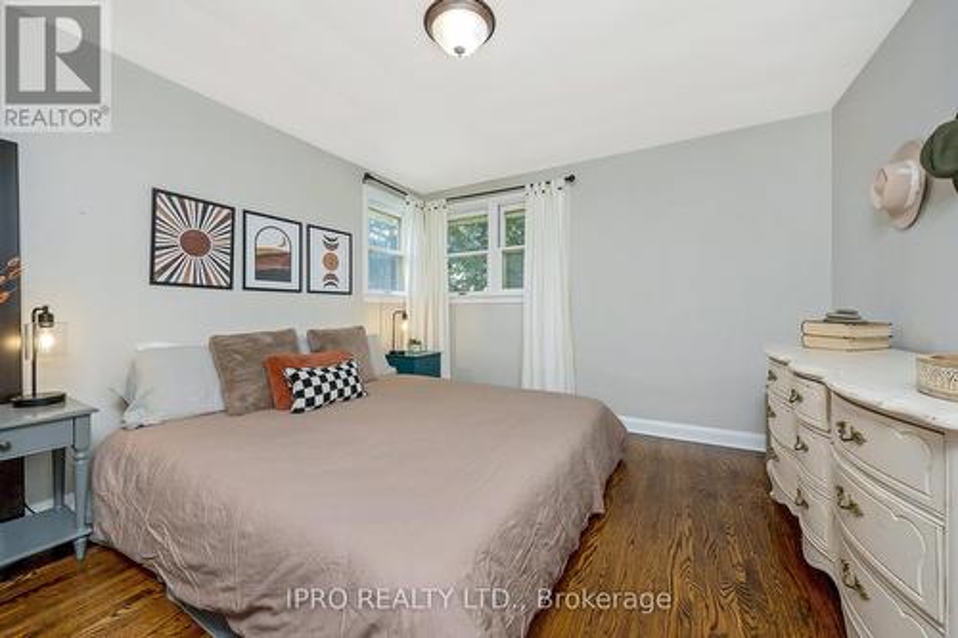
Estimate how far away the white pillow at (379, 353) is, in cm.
321.3
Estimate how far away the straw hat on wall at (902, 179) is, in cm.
165.4
